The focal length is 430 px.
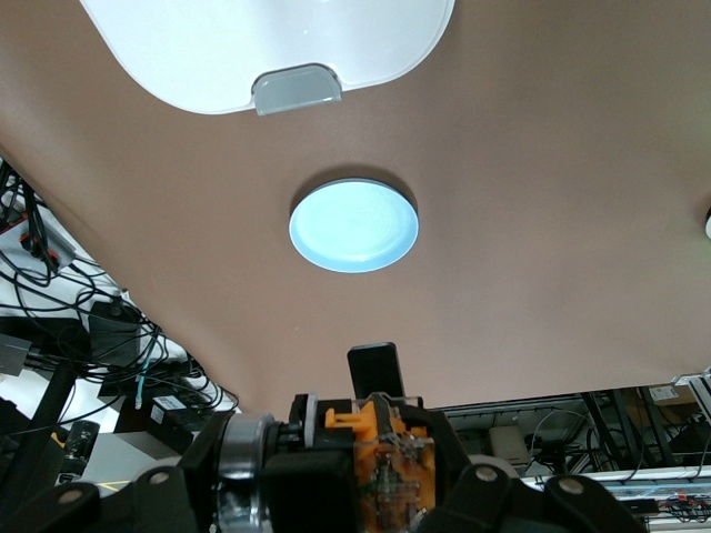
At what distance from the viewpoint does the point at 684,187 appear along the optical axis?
1.961 feet

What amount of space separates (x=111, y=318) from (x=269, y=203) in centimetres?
42.6

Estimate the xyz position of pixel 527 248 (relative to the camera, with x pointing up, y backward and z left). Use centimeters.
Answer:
(3.2, -68.7, -27.1)

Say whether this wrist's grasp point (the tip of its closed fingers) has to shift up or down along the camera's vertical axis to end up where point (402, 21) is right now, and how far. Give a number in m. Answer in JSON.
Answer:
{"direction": "up", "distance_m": 0.224}

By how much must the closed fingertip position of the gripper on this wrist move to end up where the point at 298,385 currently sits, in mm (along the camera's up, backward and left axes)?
(-227, -884, 134)

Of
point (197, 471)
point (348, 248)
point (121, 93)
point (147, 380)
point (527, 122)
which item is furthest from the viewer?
point (147, 380)

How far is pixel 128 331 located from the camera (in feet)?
2.696

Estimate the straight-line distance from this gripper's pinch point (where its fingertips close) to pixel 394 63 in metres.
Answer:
0.252

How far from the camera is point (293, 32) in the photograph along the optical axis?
0.286 meters

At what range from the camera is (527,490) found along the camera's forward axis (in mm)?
110

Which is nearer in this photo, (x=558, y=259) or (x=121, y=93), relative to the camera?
(x=121, y=93)

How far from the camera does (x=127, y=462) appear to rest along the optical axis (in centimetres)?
101.6

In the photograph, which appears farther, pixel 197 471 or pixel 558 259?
pixel 558 259

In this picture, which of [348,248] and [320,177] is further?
[348,248]

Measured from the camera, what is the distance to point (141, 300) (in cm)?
76.3

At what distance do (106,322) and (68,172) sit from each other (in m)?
0.353

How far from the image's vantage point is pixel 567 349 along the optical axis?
95.0 cm

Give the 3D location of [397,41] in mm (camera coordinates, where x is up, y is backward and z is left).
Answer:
(156, -293, -27)

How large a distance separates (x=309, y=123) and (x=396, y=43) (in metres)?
0.228

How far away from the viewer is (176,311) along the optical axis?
79.1 centimetres

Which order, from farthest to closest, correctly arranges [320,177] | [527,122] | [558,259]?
[558,259], [320,177], [527,122]

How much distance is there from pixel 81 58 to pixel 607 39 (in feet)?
1.786

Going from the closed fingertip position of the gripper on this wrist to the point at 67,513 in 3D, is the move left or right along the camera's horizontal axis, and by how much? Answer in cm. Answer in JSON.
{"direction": "left", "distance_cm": 5.4}

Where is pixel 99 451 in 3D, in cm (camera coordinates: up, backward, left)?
(-43.7, -101.4, 61.6)

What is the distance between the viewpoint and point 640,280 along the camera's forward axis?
762 millimetres

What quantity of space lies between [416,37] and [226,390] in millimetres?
957

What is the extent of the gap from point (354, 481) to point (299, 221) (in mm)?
510
